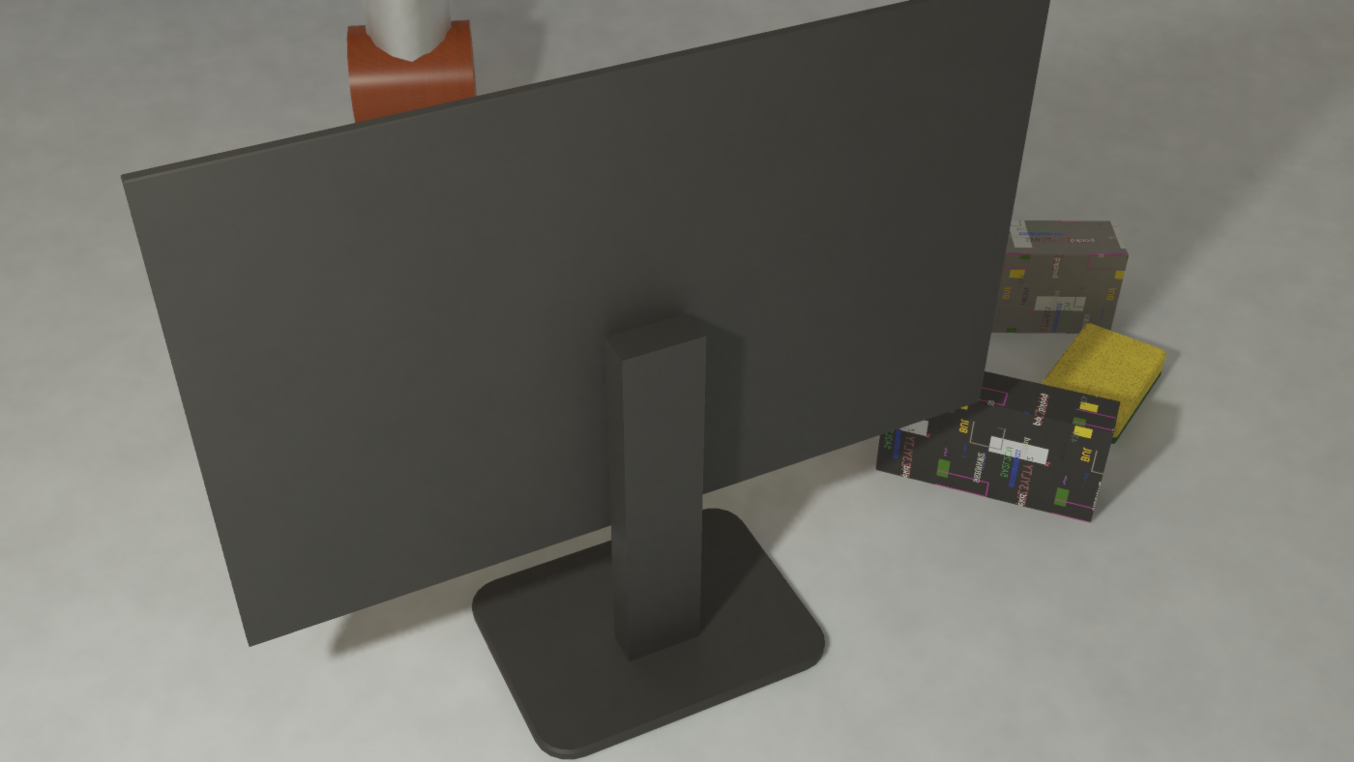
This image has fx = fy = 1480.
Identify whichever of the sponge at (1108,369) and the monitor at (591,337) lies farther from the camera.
The sponge
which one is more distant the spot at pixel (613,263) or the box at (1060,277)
The box at (1060,277)
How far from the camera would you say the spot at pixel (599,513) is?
0.973 m
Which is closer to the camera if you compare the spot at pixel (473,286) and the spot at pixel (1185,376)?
The spot at pixel (473,286)
